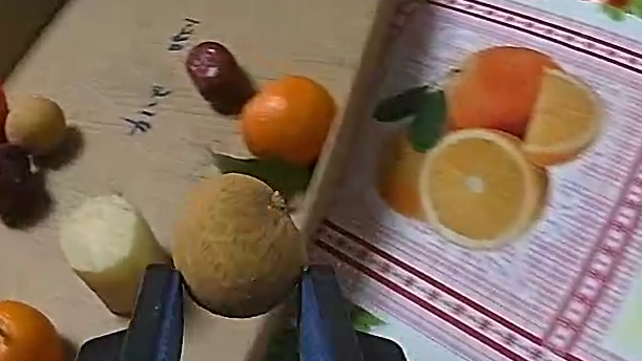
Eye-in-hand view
Let's figure out how wide the brown round fruit is.
approx. 2.4 cm
Estimate depth: the brown round fruit.
approx. 11.1 cm
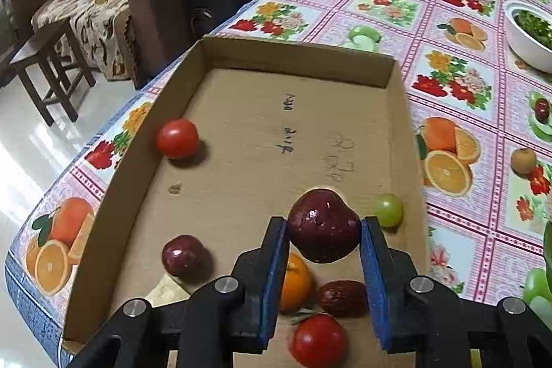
Let's figure out how wide the glossy dark-red plum is.
approx. 2.9 cm
Estimate depth: the shallow cardboard tray.
approx. 30.8 cm
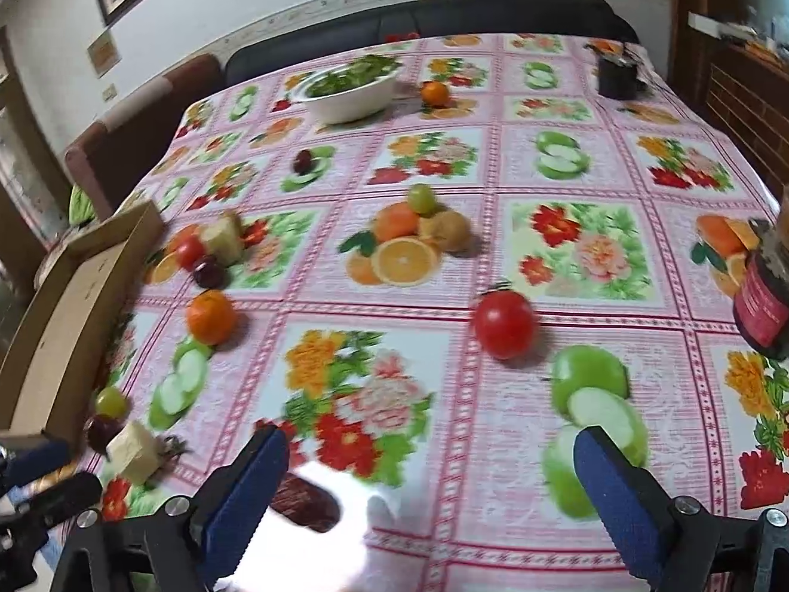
Let's figure out how wide the red tomato is.
approx. 3.0 cm
Estimate depth: the red tomato.
approx. 16.6 cm
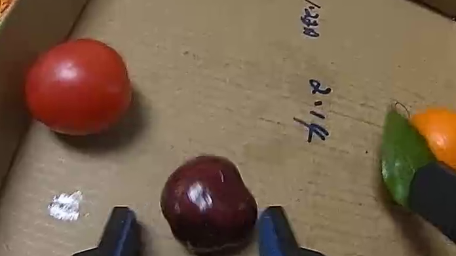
Let's figure out how wide the dark red apple is.
approx. 2.6 cm
Estimate depth: the red tomato.
approx. 12.0 cm
